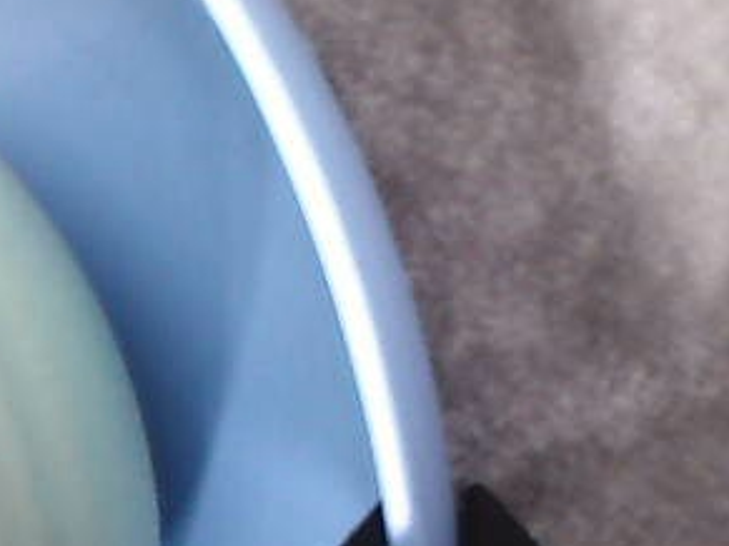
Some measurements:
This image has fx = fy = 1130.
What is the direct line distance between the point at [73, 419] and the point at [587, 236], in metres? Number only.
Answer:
0.051
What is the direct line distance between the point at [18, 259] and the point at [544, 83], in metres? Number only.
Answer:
0.052
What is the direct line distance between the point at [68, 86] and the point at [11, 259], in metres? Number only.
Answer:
0.040
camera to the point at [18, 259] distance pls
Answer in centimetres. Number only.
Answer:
10.9
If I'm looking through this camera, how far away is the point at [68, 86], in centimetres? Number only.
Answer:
14.1
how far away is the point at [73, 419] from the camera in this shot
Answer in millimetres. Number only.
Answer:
106
